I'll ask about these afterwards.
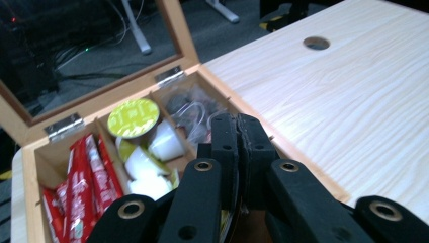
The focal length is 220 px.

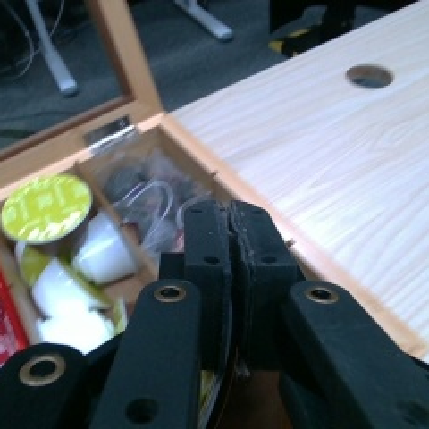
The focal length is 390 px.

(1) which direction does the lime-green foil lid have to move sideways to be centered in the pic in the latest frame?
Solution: right
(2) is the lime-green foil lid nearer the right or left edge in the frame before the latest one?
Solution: left
